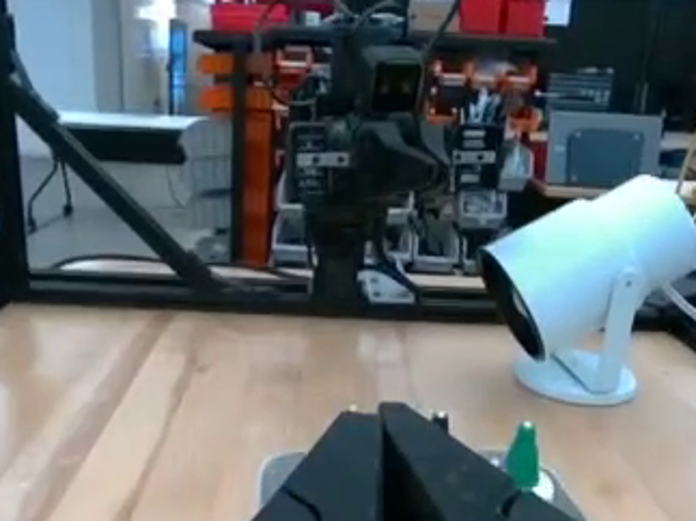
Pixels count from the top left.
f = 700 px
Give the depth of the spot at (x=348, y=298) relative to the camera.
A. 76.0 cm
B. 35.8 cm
A
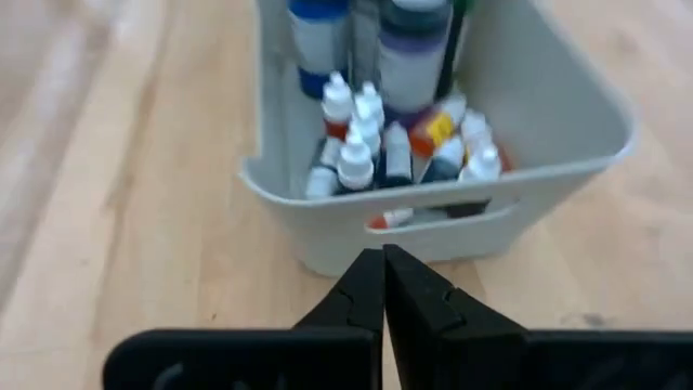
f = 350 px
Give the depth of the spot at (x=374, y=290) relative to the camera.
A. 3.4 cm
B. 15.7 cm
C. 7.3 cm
C
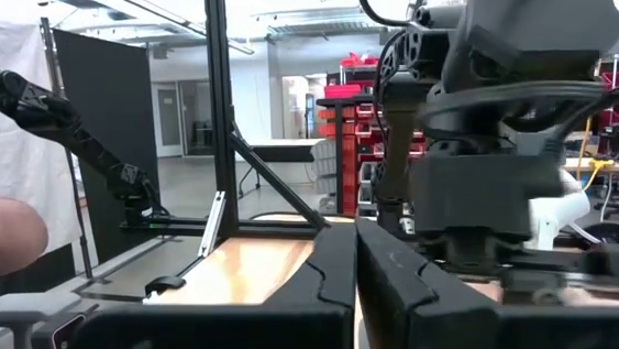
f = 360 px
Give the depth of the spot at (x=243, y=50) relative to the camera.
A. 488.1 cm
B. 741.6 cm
A
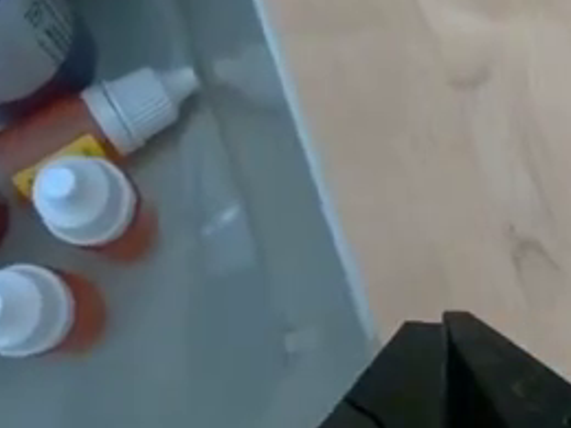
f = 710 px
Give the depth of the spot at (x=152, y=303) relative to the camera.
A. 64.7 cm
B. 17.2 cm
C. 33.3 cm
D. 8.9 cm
B
